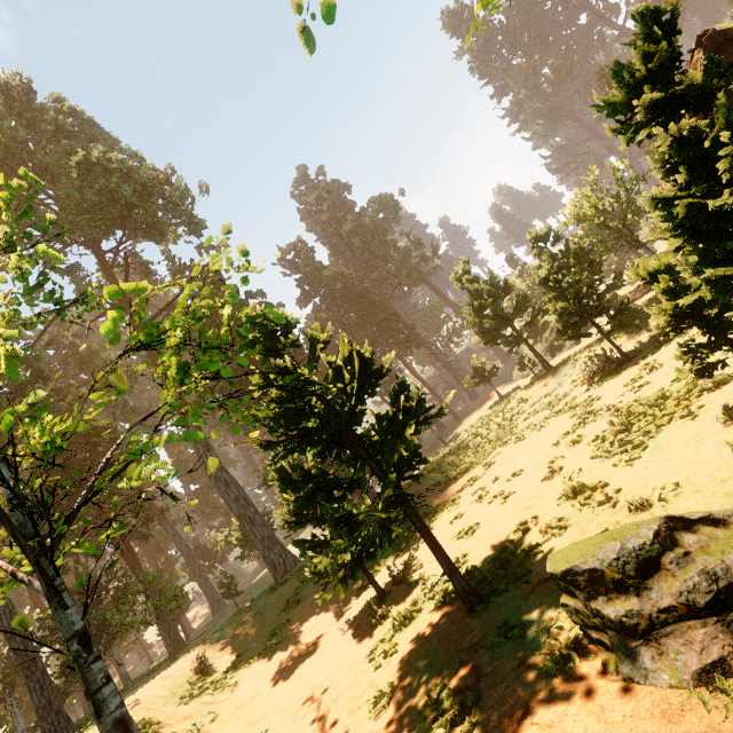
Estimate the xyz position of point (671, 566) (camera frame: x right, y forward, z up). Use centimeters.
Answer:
(354, 425, -232)

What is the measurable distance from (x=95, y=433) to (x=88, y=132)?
2760 cm

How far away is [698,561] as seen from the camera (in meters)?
4.23

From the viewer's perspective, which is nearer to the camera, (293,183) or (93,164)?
(93,164)

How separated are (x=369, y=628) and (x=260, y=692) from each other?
16.6ft

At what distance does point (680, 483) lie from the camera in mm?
7023

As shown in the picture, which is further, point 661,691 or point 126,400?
point 126,400

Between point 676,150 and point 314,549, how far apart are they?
1377cm

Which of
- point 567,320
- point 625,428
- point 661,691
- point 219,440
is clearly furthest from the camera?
point 219,440

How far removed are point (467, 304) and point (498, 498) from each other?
18.6 metres

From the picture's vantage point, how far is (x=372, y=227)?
5256 cm

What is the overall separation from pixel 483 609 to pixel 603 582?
4.19 metres

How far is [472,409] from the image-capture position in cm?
4766

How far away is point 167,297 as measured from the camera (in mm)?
75562

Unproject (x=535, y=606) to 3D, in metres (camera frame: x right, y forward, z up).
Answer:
(3.18, 6.89, -4.51)

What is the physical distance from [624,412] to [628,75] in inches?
409

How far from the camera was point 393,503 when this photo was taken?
7.50 meters

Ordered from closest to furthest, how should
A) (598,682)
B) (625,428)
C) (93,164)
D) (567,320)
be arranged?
1. (598,682)
2. (625,428)
3. (567,320)
4. (93,164)

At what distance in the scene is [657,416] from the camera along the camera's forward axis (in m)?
10.1

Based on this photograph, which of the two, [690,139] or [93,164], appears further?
[93,164]

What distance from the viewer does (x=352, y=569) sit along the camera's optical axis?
26.5 feet

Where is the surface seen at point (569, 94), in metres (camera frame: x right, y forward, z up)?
(42.88, 77.31, 57.38)

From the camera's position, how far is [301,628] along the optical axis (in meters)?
15.5
